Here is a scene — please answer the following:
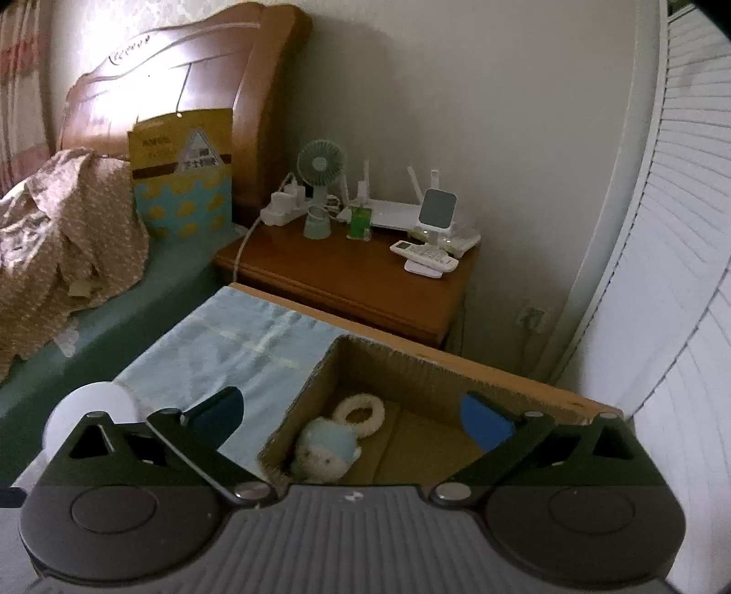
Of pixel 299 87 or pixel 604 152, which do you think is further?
pixel 299 87

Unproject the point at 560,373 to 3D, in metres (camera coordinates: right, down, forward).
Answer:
(0.567, 0.163, 0.810)

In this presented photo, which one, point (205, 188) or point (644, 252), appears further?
point (205, 188)

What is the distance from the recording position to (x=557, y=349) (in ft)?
2.756

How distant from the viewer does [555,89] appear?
1.736 ft

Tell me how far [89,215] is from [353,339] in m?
0.696

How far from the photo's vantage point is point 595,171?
1.908ft

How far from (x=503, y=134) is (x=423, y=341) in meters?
0.523

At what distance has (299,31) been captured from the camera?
607 millimetres

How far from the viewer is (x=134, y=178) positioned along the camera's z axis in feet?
1.978

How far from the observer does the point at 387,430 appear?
28.7cm

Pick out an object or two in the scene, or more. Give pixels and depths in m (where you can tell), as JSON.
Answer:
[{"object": "cardboard box", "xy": [411, 389], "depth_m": 0.290}, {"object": "white ring scrunchie", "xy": [361, 409]}, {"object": "blue plush", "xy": [327, 450], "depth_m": 0.226}]

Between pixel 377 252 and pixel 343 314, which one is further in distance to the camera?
pixel 377 252

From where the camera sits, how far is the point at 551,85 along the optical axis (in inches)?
20.79

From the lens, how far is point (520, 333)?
35.30 inches

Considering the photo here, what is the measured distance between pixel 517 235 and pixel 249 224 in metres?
0.672

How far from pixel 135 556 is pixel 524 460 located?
0.079m

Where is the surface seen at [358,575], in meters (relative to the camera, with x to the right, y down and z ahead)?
(0.000, 0.037, 0.037)
